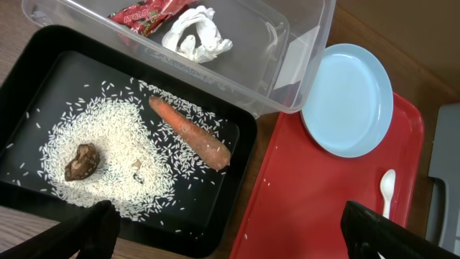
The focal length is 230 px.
Prompt: Would a 0.4 metres advance of the TCP along its approach vector fall short of the black tray located at x=66, y=61? (yes/no)
Response: no

Prompt: What is the two-direction offset between the gripper axis and the black tray located at x=66, y=61?
Response: left: 0.198 metres; up: 0.024 metres

